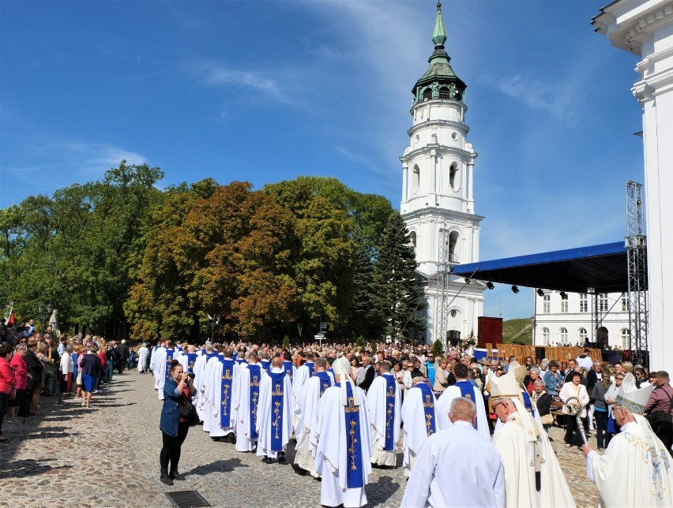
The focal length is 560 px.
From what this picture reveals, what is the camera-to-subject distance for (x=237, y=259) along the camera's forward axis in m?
30.3

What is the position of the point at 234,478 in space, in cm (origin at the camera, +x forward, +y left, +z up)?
(833, 151, -334)

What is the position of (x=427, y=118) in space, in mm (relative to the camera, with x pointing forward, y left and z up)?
(55031, -8951, 13292)

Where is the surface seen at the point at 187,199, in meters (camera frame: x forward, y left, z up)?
(36.94, 9.81, 3.56)

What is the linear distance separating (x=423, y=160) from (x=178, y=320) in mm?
31016

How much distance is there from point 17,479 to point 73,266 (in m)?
35.2

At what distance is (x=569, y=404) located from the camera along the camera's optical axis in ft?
38.5

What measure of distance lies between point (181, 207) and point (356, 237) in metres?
18.2

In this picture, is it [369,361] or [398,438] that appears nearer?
[398,438]

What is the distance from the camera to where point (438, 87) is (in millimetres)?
55469

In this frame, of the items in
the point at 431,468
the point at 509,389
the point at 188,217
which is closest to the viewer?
the point at 431,468

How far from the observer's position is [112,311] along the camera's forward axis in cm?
4178

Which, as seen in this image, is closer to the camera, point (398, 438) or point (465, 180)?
point (398, 438)

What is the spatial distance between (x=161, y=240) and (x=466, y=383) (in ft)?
89.9

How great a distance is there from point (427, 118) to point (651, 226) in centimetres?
4322

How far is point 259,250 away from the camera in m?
30.5

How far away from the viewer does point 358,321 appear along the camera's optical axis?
46.8 metres

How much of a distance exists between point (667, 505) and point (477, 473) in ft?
5.77

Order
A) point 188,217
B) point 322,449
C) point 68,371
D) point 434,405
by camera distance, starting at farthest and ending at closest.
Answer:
point 188,217
point 68,371
point 434,405
point 322,449

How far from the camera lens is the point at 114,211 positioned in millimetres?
43656

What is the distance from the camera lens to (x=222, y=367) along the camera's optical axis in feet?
40.1

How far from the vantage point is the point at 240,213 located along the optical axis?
32.2m

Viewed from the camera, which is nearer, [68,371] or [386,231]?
[68,371]
